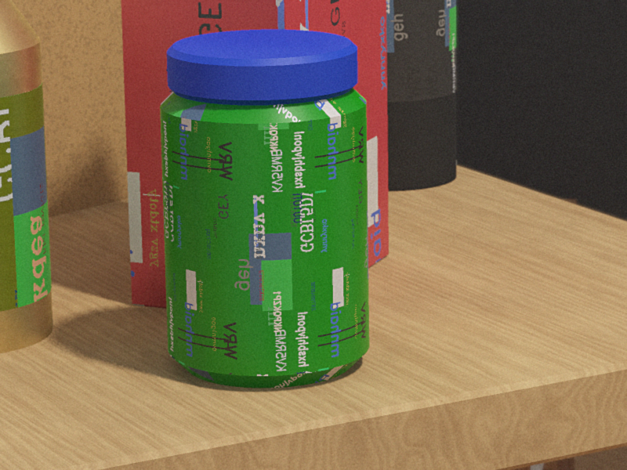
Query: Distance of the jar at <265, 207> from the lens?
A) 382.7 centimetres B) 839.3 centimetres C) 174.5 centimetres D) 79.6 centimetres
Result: D) 79.6 centimetres
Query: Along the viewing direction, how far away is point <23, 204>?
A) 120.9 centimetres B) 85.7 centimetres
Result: B) 85.7 centimetres
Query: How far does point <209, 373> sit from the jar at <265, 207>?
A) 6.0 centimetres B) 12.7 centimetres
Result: A) 6.0 centimetres
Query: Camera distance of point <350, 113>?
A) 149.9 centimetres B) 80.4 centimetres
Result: B) 80.4 centimetres
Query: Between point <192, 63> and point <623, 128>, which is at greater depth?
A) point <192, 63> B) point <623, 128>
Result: B) point <623, 128>
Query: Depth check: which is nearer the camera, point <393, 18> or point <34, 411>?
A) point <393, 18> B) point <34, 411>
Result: B) point <34, 411>
